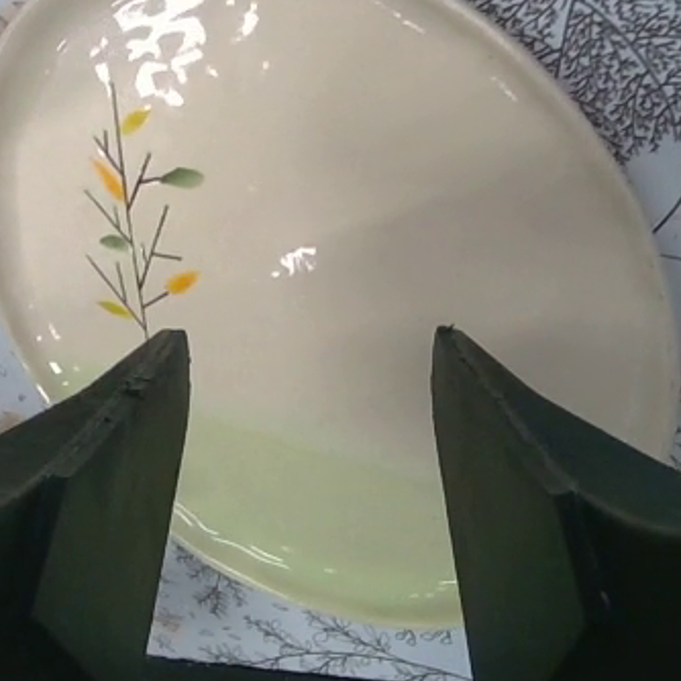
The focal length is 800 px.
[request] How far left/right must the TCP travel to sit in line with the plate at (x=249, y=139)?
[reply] Left: 0.016m.
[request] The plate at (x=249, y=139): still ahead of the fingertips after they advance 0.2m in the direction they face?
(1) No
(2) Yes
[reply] 1
